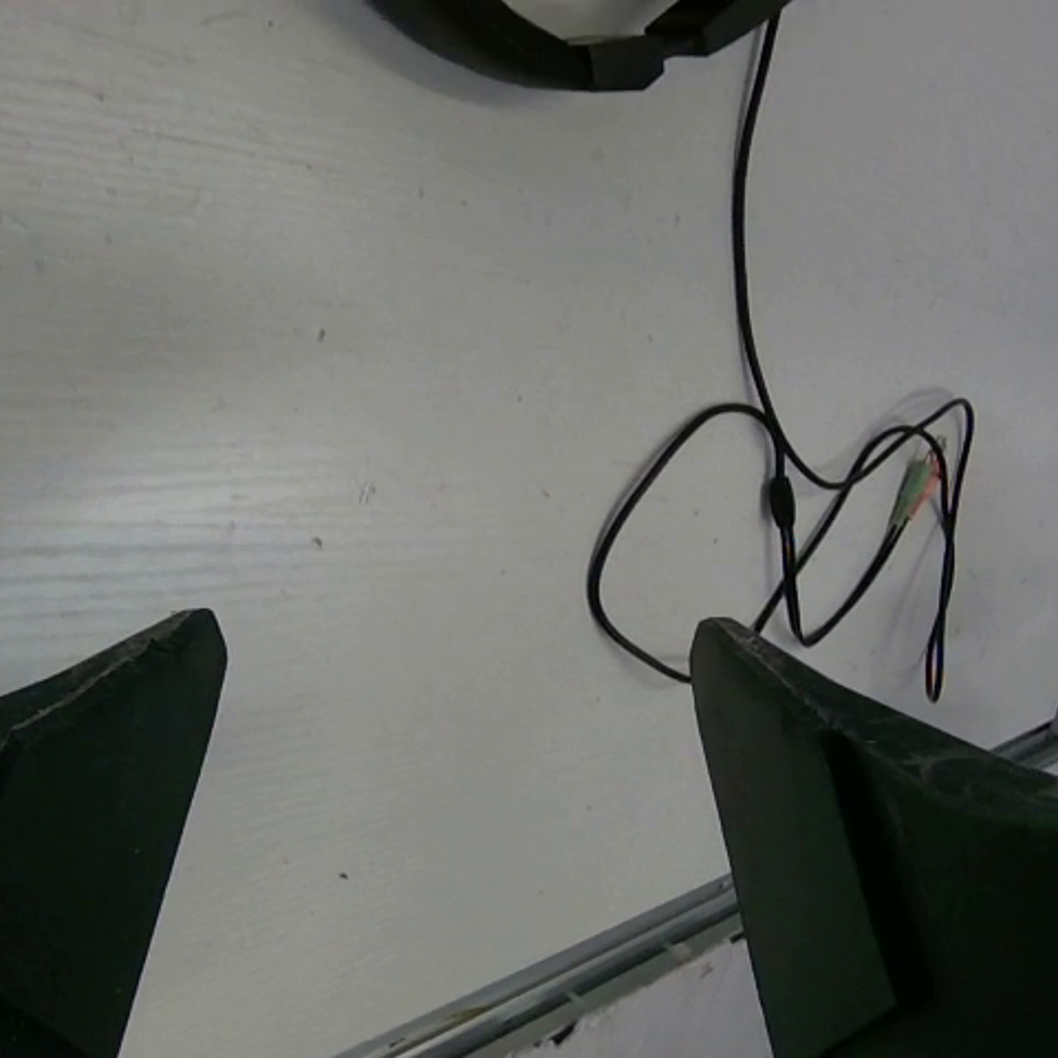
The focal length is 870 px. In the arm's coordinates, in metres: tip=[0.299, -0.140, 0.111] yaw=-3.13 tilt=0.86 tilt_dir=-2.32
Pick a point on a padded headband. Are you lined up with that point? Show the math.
Padded headband: pixel (479, 34)
Going straight down, the gripper lands at: (234, 517)
Offset right in the picture ≈ 0.057 m
Offset up in the picture ≈ 0.113 m
Picture right, in the arm's axes = (cos(yaw), sin(yaw)) = (cos(-3.13), sin(-3.13)) = (-1.000, -0.012)
Picture up, in the arm's axes = (-sin(yaw), cos(yaw)) = (0.012, -1.000)
Move = offset right * picture right + offset up * picture up = 0.057 * (-1.000, -0.012) + 0.113 * (0.012, -1.000) = (-0.056, -0.114) m
New position = tip + move = (0.299, -0.140) + (-0.056, -0.114) = (0.243, -0.254) m
Distance to move = sqrt((-0.056)^2 + (-0.114)^2) = 0.127 m
Lined up (within 0.02 m)? 0.127 >= 0.02, so no
